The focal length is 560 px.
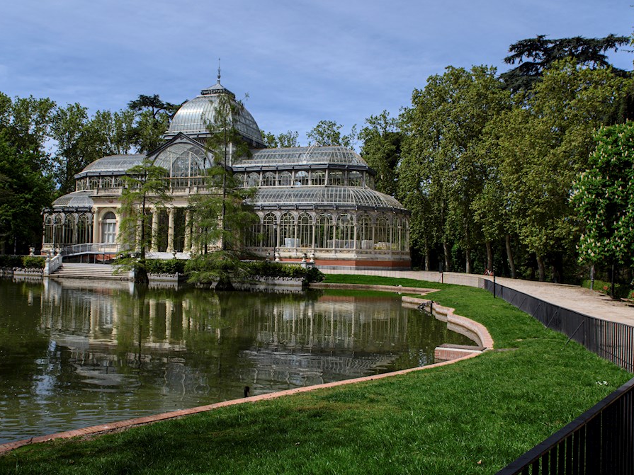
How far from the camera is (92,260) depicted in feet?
158

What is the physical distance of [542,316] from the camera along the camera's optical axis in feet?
51.8

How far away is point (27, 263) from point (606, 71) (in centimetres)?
3915

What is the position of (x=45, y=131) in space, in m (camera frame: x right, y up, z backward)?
(-27.74, 10.85, -57.07)

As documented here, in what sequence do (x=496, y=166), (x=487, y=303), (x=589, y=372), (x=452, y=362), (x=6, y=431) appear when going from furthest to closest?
(x=496, y=166) → (x=487, y=303) → (x=452, y=362) → (x=589, y=372) → (x=6, y=431)

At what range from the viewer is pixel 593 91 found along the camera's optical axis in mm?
28845

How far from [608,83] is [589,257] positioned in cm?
1096

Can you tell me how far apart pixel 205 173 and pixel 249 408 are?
91.9 feet

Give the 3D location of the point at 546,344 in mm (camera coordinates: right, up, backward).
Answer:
(4904, -2290, -12084)

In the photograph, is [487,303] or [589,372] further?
[487,303]

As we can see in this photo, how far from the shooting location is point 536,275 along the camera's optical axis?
152ft

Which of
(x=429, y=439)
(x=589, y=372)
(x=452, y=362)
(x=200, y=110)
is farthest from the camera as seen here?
(x=200, y=110)

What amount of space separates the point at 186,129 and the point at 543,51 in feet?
101

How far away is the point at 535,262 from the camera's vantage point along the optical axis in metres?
44.7

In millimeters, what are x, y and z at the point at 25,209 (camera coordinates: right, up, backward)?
(-24389, 2311, -46568)

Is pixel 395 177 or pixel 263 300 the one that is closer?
pixel 263 300

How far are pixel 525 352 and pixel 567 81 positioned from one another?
79.9ft

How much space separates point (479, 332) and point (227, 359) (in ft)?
24.0

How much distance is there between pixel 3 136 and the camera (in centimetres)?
4949

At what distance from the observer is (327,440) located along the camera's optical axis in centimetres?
560

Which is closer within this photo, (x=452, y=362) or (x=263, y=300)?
(x=452, y=362)

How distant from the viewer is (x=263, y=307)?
76.0 feet

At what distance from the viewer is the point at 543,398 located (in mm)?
7223
